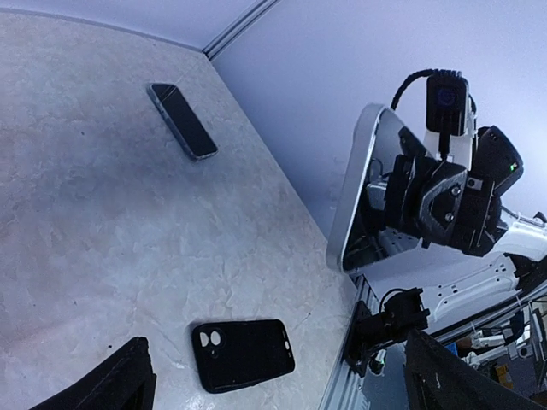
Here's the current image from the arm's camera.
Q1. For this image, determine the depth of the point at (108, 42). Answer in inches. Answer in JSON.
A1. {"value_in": 16}

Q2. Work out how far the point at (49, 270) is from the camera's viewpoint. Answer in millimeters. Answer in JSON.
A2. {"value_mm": 197}

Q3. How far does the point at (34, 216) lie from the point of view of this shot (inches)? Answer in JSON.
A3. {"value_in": 8}

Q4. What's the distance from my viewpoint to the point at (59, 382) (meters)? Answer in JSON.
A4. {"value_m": 0.16}

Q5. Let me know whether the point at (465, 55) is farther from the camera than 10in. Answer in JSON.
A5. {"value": true}

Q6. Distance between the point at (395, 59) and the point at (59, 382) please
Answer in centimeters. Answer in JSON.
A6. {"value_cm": 78}

